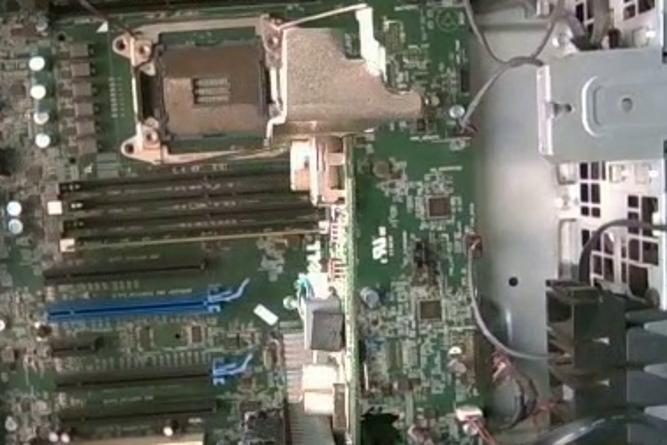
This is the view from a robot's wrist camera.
- Suppose the picture is shown in a mirror. Does the motherboard near (x=210, y=176) then appear on the right?
1. no
2. yes
- 2
- Turned upside down by a half turn, would the image show the square processor socket in its right half?
1. yes
2. no
- 1
